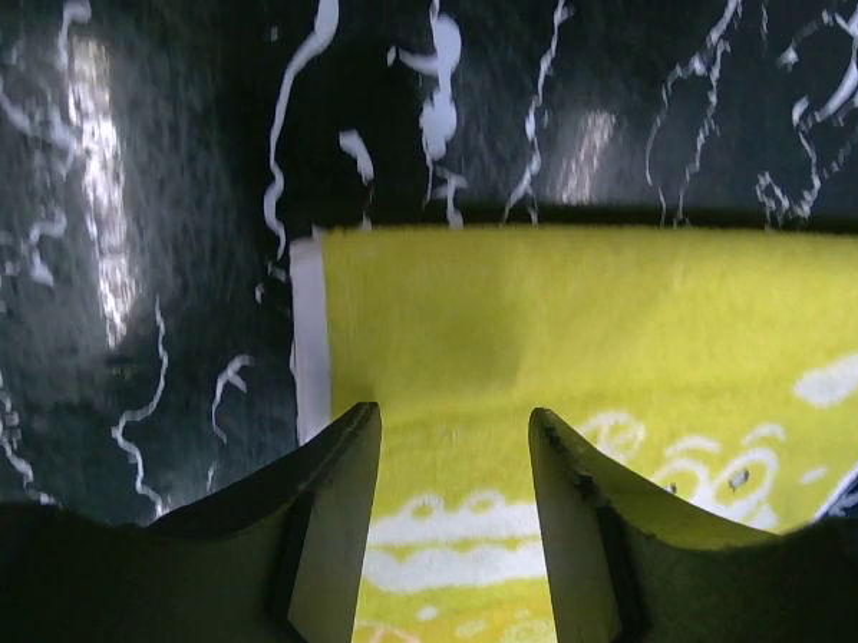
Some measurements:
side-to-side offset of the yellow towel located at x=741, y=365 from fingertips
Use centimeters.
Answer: 9.8 centimetres right.
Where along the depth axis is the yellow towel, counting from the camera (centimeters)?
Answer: 19.1 centimetres.
